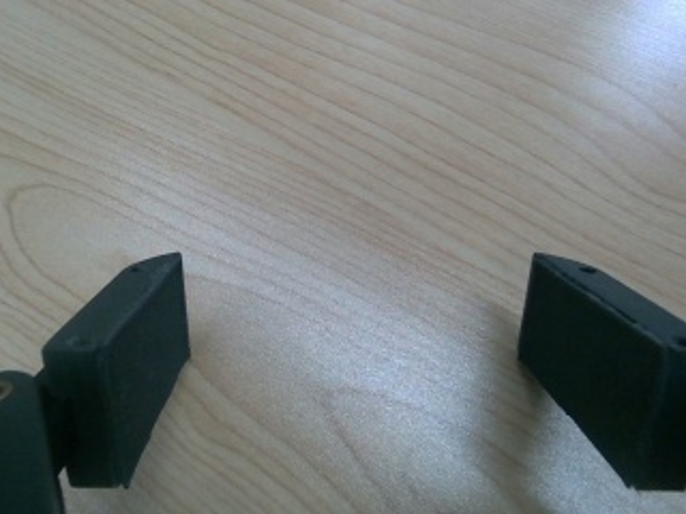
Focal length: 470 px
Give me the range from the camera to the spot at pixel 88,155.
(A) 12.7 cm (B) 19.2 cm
(A)
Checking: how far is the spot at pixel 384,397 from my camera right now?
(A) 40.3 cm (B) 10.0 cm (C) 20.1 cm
(B)
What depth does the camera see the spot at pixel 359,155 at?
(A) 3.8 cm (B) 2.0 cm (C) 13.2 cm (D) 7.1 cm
(C)
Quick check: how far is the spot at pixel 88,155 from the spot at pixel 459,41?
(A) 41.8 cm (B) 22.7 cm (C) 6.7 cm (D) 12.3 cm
(D)
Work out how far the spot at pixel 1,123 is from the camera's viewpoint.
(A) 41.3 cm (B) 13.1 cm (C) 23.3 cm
(B)
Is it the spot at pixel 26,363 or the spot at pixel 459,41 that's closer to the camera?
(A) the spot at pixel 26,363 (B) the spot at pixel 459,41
(A)
